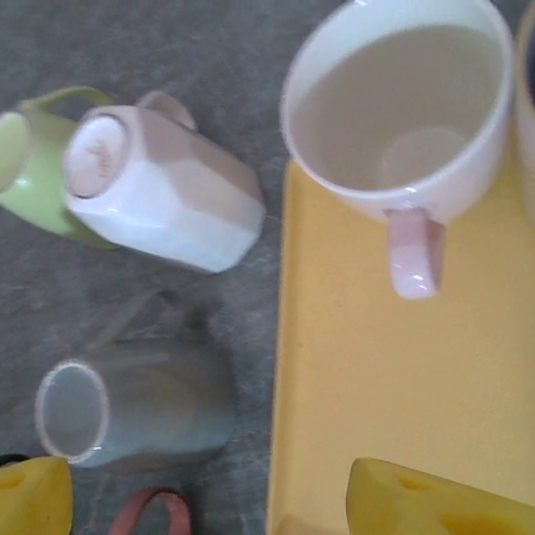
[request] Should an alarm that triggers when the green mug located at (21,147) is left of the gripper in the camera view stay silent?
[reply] No.
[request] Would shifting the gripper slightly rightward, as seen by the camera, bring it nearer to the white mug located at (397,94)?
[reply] Yes.
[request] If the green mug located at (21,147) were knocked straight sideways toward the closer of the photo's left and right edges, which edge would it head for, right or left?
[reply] Left.
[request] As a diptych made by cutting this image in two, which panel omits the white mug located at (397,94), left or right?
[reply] Left.
